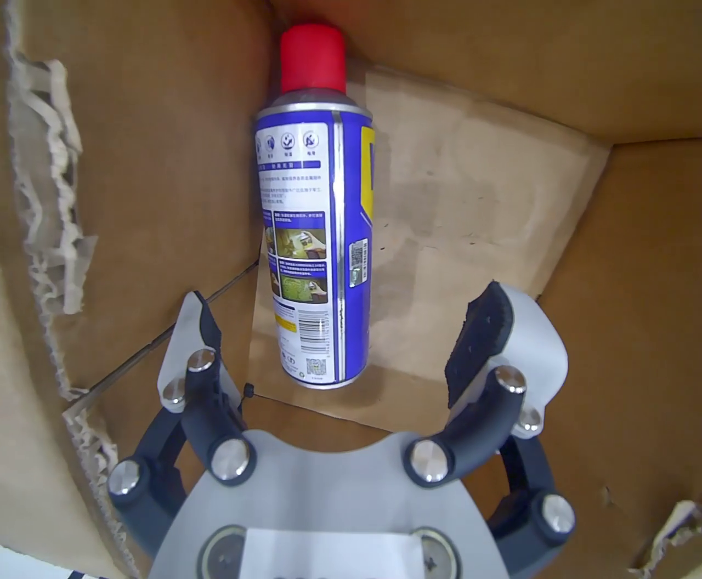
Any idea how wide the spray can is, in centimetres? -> Looks like 5.8 cm.
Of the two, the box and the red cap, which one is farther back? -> It's the box.
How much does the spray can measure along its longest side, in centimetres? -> I make the spray can about 19.6 cm.
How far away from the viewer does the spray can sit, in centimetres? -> That's 11.5 cm.
